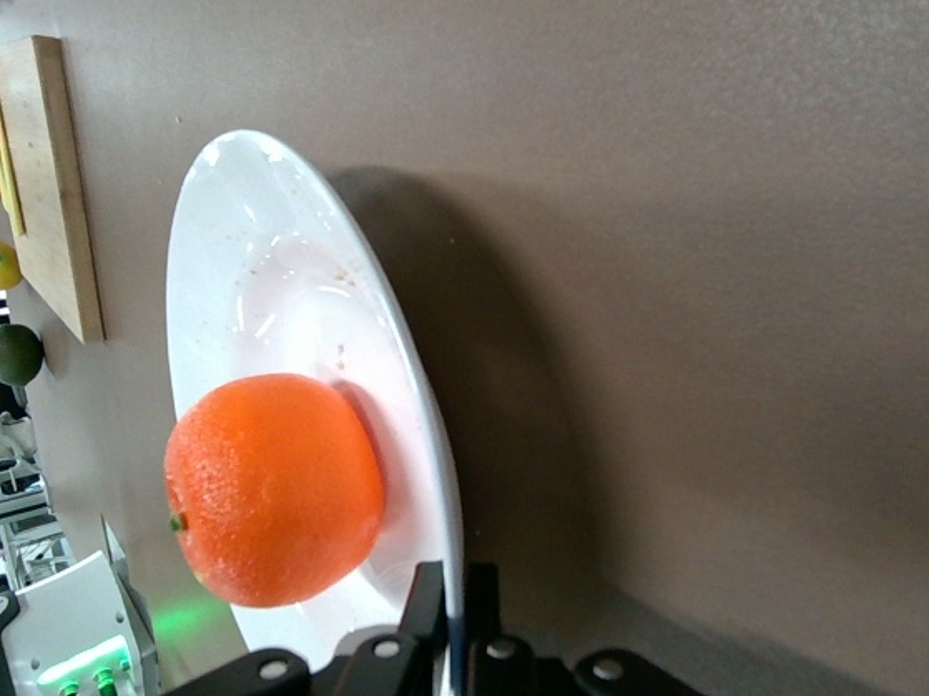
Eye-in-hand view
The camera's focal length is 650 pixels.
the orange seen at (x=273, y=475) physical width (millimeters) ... 63
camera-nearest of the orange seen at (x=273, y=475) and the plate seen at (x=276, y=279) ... orange
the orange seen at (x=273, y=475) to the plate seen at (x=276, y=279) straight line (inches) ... 3
